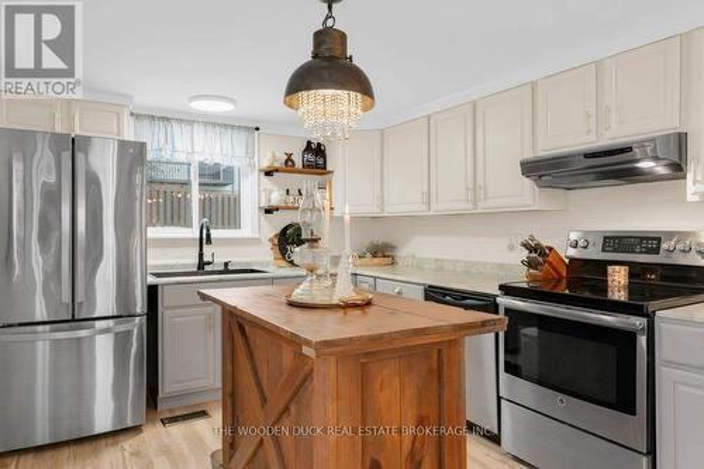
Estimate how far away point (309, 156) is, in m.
4.543
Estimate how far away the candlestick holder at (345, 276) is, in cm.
177.6
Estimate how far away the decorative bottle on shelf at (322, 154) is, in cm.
462.5
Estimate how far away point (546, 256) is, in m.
2.854
